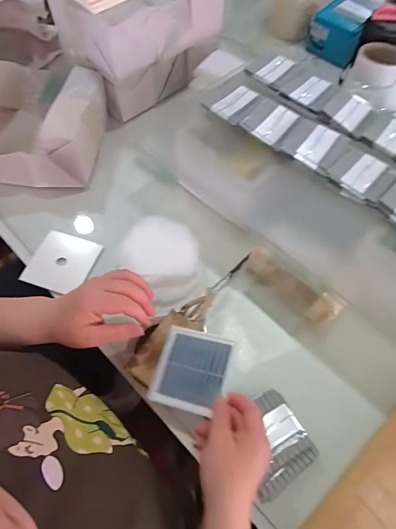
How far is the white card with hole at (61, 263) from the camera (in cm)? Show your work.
Edge pixels: (83, 238), (53, 295)
Physical size ≈ 10.5 cm
Size in pixels = √((83 - 53)² + (295 - 238)²) = 64 px
Focal length ≈ 340 px
Distance from the camera = focal length × physical size / size in pixels = 340 × 10.5 / 64 = 55.8 cm
